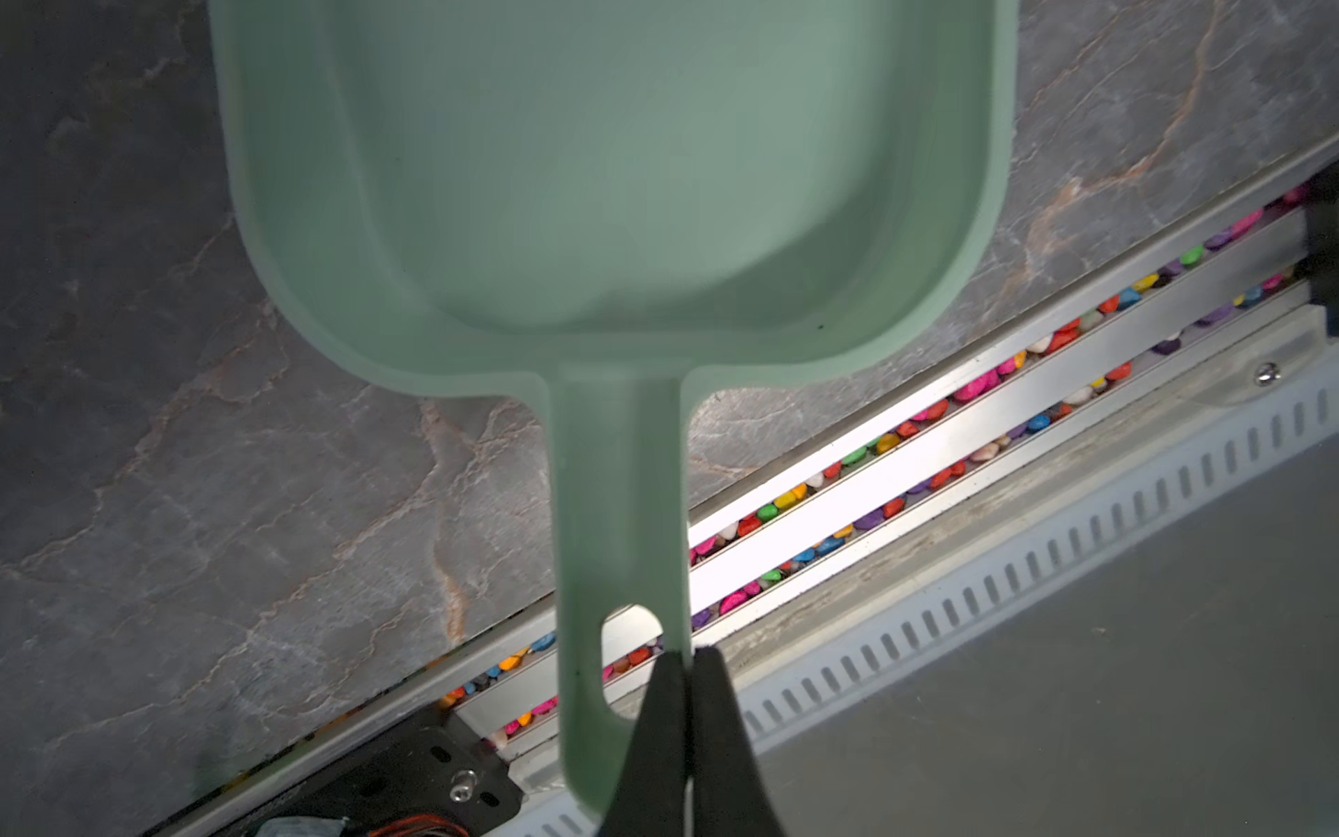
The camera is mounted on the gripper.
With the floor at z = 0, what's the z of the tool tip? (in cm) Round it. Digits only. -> 10
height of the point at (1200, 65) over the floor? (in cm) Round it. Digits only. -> 0
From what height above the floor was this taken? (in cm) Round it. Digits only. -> 17
